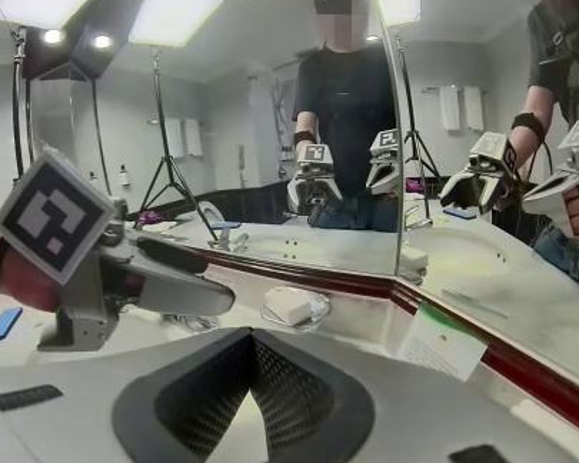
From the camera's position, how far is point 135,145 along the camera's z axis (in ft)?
4.44

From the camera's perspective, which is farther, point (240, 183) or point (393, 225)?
point (240, 183)

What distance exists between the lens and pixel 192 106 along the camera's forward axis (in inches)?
70.89

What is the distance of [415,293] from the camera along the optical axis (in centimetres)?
26.8

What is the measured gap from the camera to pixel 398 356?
0.822 ft

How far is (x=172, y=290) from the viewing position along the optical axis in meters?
0.15

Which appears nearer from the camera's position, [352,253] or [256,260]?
[256,260]

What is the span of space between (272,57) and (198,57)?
0.75m

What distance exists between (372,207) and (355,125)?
1.095 ft

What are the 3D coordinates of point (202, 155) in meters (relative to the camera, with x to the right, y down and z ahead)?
(-0.887, -0.790, 2.000)

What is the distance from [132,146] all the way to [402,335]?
1927 millimetres

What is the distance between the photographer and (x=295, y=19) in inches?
52.22

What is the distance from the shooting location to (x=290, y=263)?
1.268 feet

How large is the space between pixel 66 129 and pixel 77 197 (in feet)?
5.75

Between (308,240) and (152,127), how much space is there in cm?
162.6

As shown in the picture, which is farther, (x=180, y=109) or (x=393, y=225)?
(x=180, y=109)

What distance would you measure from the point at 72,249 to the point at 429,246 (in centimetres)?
86.2

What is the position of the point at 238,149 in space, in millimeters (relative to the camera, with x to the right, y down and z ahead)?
(-506, -830, 2017)

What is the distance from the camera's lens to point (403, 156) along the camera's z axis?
251mm

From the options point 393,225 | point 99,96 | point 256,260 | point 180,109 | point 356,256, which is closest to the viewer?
point 256,260

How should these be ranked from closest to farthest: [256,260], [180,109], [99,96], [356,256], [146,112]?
[256,260] < [356,256] < [99,96] < [146,112] < [180,109]

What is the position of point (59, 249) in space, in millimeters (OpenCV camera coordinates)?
(-138, 14, 86)

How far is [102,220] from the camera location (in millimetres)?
103
